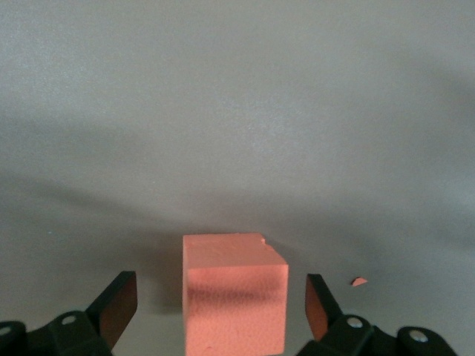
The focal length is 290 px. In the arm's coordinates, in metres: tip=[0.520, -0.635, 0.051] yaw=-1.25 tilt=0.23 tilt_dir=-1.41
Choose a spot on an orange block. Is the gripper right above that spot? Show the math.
Orange block: pixel (234, 274)
Where the gripper would land: (221, 289)
Offset right in the image ≈ 0.006 m
Offset up in the image ≈ 0.014 m
Image right, in the arm's axes = (cos(yaw), sin(yaw)) = (cos(-1.25), sin(-1.25)) = (0.315, -0.949)
Image up, in the arm's axes = (-sin(yaw), cos(yaw)) = (0.949, 0.315)
Move = offset right * image right + offset up * image up = 0.006 * (0.315, -0.949) + 0.014 * (0.949, 0.315) = (0.015, -0.001) m
New position = tip + move = (0.520, -0.635) + (0.015, -0.001) = (0.535, -0.636) m
Distance to move = sqrt(0.015^2 + (-0.001)^2) = 0.015 m
Lined up (within 0.02 m)? 0.015 < 0.02, so yes
